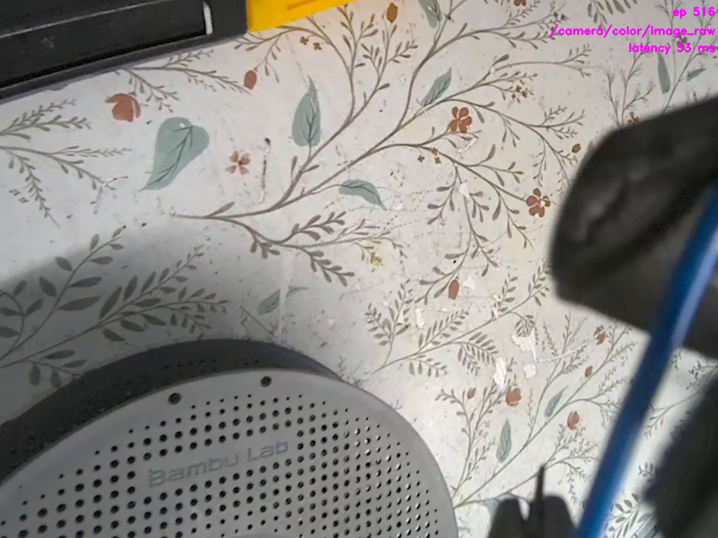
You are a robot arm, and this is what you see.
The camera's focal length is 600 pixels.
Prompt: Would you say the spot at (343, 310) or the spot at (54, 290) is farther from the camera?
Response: the spot at (343, 310)

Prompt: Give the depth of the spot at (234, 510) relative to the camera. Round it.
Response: 25 centimeters

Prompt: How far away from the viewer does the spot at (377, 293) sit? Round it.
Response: 34 centimeters

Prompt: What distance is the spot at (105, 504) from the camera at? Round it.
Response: 24 centimeters

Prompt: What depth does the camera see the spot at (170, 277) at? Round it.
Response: 30 centimeters

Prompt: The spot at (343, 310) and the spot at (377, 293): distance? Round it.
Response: 2 centimeters

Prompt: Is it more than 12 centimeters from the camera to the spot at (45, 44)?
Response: yep

